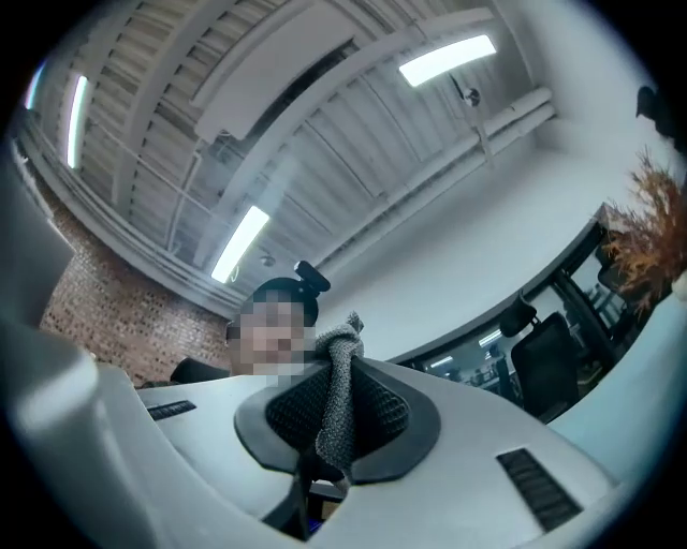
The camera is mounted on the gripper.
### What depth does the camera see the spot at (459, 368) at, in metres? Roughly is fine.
Estimated at 1.29 metres.

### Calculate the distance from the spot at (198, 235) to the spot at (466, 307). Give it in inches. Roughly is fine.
approx 147 inches

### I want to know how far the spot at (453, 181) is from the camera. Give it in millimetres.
That's 1432 millimetres.

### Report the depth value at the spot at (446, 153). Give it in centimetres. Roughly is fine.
Maybe 125 centimetres.

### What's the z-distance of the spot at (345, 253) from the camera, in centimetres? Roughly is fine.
Roughly 211 centimetres.

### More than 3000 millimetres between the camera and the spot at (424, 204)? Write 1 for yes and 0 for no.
0

